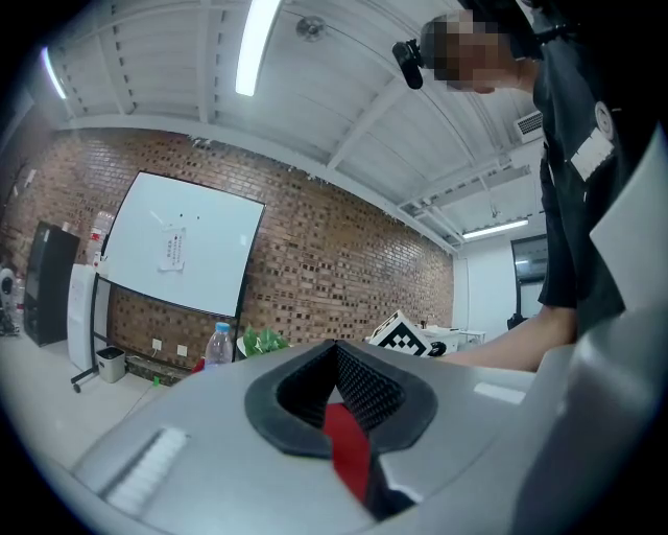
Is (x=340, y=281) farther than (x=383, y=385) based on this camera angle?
Yes

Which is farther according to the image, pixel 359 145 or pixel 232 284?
pixel 359 145

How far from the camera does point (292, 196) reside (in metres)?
1.641

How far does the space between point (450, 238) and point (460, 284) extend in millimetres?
1163

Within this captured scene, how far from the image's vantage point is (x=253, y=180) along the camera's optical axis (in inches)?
56.81

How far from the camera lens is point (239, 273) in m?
1.043

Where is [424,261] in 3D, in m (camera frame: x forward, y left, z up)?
(2.708, -1.686, 0.081)

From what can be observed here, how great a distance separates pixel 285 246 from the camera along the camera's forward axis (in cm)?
153.6

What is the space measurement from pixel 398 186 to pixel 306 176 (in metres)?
1.502

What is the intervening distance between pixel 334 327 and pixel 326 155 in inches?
89.70

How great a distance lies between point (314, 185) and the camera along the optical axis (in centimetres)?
179.7

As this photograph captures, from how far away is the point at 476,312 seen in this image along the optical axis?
8.784 ft

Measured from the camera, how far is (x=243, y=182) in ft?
4.564

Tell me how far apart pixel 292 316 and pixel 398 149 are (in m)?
2.340

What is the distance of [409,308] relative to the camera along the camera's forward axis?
2.333m

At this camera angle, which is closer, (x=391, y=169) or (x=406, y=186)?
(x=391, y=169)

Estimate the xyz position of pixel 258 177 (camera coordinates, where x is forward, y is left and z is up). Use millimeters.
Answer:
(1472, 816, 961)

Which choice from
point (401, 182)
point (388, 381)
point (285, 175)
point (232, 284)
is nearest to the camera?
point (388, 381)

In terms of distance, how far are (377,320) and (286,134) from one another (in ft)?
8.930

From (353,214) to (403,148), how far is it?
1.092m

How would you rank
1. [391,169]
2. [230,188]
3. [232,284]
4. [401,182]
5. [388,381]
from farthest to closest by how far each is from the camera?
[401,182], [391,169], [230,188], [232,284], [388,381]

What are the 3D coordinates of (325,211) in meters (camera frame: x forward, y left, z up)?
(1.815, 0.106, 0.650)

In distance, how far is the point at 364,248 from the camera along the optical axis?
2.032 metres
